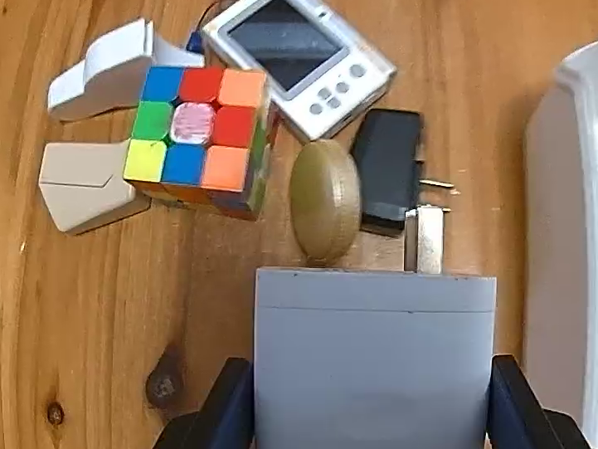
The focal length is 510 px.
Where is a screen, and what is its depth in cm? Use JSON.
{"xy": [302, 56], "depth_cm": 23.9}
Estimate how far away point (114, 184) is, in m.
0.223
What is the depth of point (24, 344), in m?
0.229
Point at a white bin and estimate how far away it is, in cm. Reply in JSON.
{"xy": [564, 214], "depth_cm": 20.1}
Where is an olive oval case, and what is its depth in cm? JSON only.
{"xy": [324, 201], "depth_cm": 20.8}
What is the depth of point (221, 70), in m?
0.204
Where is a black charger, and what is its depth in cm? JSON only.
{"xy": [389, 169], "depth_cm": 23.4}
